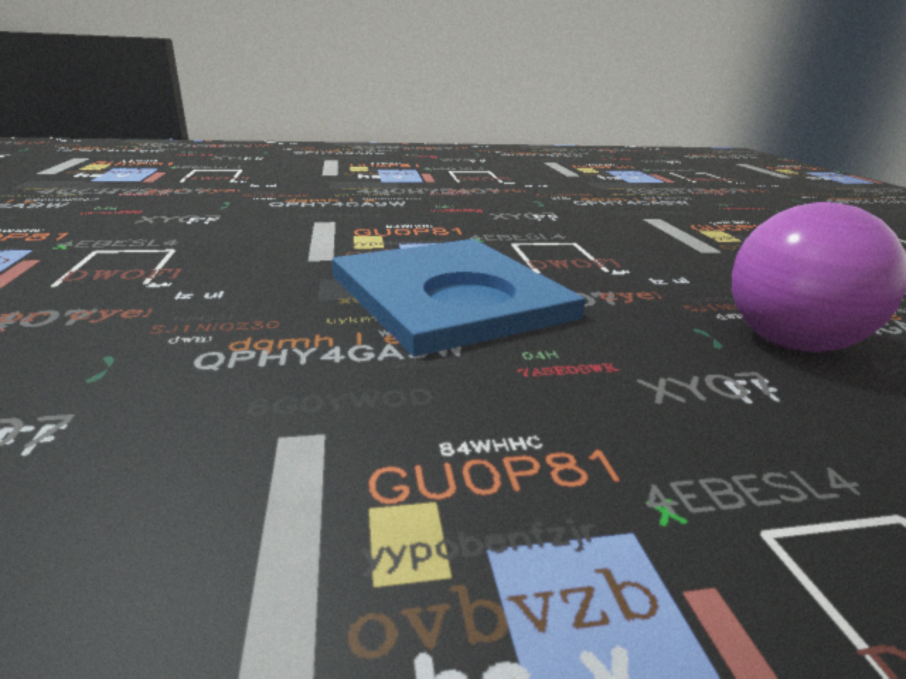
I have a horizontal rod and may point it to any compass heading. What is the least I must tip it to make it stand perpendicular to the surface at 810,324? 18 degrees
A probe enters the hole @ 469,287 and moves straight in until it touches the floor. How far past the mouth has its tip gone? 0.7 cm
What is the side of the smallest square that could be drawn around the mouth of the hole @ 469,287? 4.8 cm
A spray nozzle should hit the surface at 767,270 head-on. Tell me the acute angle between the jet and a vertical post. 77 degrees
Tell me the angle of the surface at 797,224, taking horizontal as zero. 38 degrees
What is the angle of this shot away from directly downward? 63 degrees
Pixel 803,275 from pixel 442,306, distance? 15.2 cm
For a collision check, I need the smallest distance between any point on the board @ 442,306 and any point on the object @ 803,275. 6.8 cm
